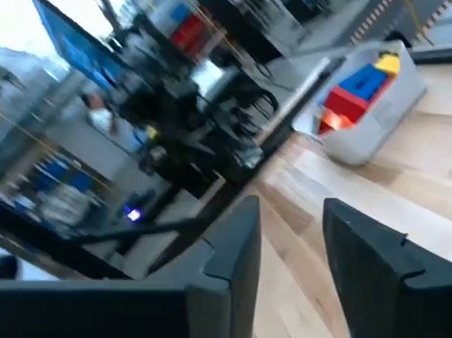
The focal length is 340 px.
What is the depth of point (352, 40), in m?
3.485
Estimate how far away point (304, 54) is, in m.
4.369
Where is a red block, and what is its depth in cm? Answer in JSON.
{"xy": [343, 103], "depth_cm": 53.1}
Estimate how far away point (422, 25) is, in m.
2.649
